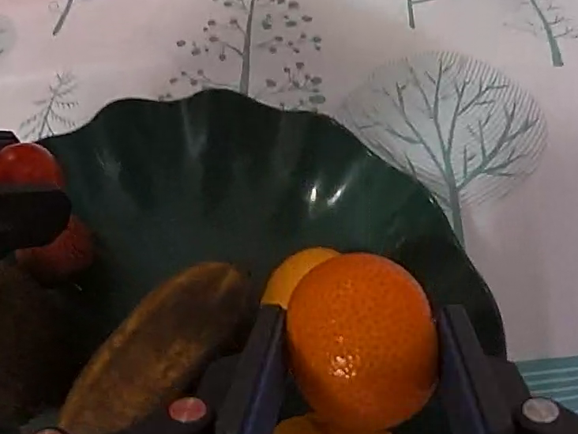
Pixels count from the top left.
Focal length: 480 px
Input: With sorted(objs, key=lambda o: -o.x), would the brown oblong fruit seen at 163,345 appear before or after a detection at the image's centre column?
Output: After
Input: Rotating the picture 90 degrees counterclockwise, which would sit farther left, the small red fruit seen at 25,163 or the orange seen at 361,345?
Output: The small red fruit
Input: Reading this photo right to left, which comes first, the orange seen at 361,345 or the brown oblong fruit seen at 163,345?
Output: The orange
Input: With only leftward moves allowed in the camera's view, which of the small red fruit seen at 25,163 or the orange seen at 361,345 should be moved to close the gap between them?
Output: The orange
